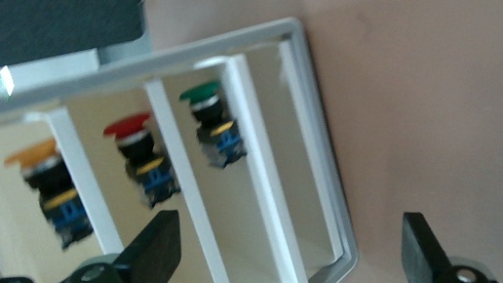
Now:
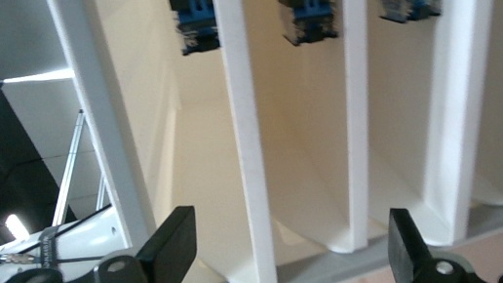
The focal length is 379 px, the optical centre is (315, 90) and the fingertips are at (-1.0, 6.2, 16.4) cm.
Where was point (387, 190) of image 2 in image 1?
out of view
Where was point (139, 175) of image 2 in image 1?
out of view
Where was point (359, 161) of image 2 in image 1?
[220, 275]
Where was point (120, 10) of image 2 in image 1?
out of view
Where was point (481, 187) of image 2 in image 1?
[319, 254]
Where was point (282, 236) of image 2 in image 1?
out of view
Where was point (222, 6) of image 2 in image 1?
[88, 201]
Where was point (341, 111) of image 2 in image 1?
[197, 243]
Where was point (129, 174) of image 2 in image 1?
out of view
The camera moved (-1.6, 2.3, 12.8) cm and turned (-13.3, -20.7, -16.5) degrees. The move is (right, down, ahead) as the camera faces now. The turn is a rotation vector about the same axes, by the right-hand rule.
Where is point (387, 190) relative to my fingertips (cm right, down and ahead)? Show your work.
Same point in image 1: out of view, so can't triangulate
Estimated depth ≈ 31.9 cm
Right of the camera = (x − centre x) × depth / focal length = (387 − 315) × 31.9 / 379 = 6.1 cm
Down from the camera = (y − centre y) × depth / focal length = (190 − 90) × 31.9 / 379 = 8.4 cm
Offset = (right, down, depth) − fingertips = (6.1, 8.4, 31.9) − (-1.0, 6.2, 16.4) = (7.1, 2.2, 15.5) cm
Between the fingers? no
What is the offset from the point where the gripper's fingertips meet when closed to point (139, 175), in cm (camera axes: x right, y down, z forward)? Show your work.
Same point in image 1: out of view, so can't triangulate
Estimated depth ≈ 19.6 cm
Right of the camera = (x − centre x) × depth / focal length = (139 − 315) × 19.6 / 379 = -9.1 cm
Down from the camera = (y − centre y) × depth / focal length = (175 − 90) × 19.6 / 379 = 4.4 cm
Offset = (right, down, depth) − fingertips = (-9.1, 4.4, 19.6) − (-1.0, 6.2, 16.4) = (-8.1, -1.8, 3.2) cm
Between the fingers? no
